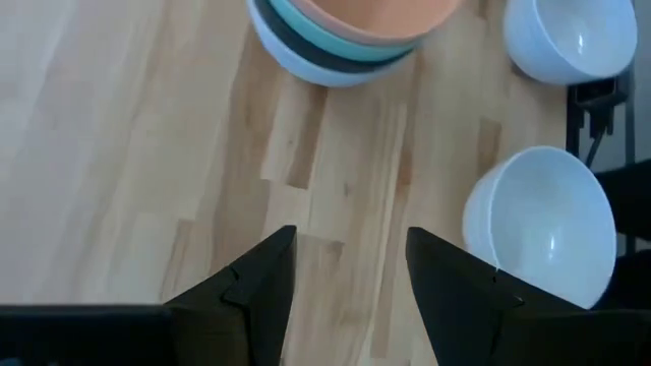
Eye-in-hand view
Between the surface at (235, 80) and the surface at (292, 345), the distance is 0.241 m.
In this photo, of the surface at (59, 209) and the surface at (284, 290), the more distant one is the surface at (59, 209).
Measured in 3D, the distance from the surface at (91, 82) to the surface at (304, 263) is 0.232 m.
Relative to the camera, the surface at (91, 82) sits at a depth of 0.264 m.
